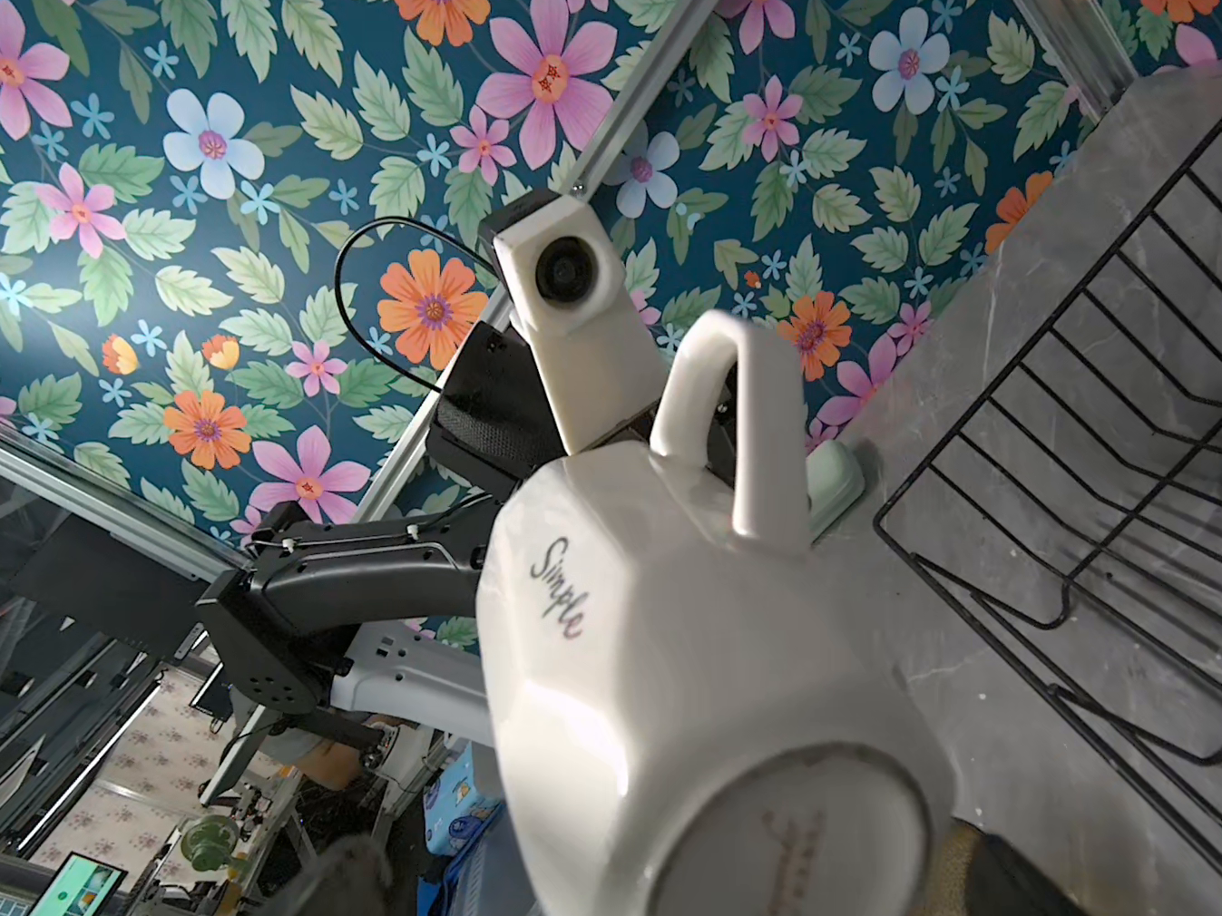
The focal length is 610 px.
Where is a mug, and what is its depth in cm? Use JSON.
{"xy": [729, 779], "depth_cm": 7.8}
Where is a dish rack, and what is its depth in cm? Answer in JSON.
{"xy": [1214, 473], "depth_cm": 36.5}
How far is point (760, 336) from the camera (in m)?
0.131
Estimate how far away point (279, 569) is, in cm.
39.5
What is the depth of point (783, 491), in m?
0.117
